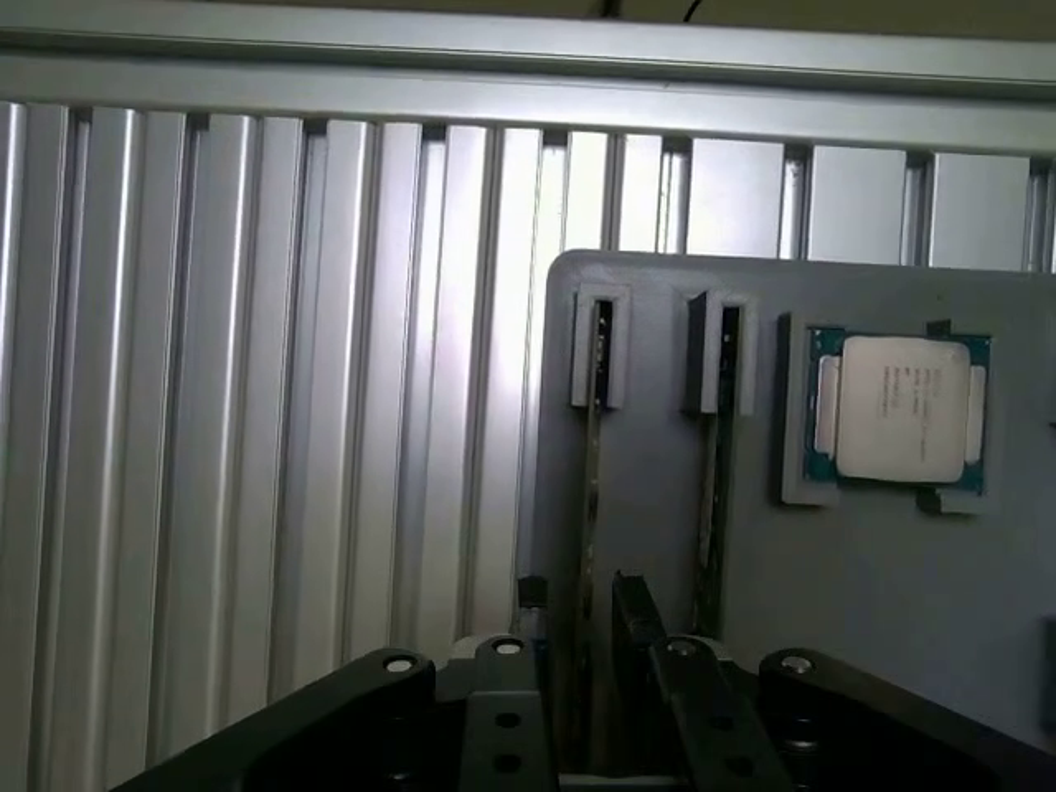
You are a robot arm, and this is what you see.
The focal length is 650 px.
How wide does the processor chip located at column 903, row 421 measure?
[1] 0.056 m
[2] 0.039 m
2

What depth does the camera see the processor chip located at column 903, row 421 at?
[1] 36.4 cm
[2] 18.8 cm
2

